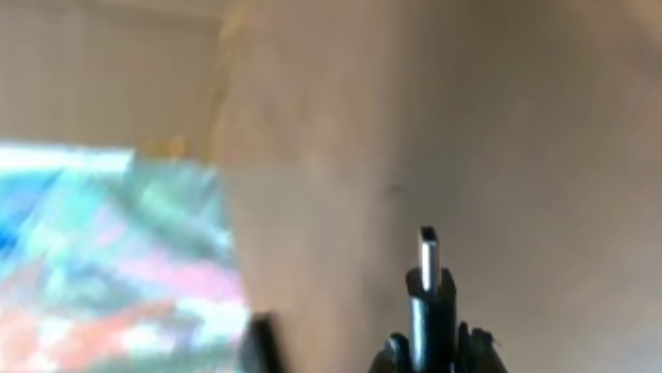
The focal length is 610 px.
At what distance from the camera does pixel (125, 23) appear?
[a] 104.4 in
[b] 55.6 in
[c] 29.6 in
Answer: c
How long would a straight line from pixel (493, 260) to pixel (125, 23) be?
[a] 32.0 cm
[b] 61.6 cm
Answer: b
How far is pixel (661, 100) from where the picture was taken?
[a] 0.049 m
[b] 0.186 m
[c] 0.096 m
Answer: b
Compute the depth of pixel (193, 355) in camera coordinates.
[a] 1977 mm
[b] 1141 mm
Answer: b
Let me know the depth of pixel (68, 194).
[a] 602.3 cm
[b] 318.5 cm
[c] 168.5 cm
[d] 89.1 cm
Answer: d
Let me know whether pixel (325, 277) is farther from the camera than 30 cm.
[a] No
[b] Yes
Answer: b
